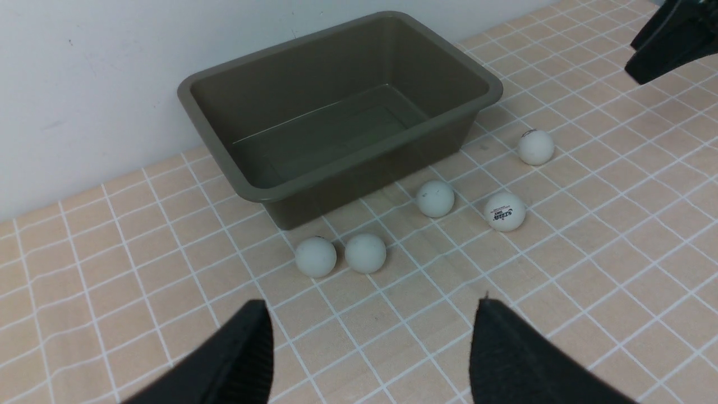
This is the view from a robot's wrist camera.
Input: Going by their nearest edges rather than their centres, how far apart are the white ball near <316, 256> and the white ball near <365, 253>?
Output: approx. 1 cm
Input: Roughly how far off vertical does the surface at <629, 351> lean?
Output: approx. 90°
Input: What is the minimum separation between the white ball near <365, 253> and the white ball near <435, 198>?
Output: approx. 7 cm
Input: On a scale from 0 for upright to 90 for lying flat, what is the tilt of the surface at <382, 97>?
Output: approx. 90°
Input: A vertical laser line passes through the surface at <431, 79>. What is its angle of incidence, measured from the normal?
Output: approx. 81°
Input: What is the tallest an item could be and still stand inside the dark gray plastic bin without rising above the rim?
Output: approx. 9 cm
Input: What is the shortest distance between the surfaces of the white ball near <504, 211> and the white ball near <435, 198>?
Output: approx. 3 cm
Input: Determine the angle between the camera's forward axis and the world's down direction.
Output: approx. 43°
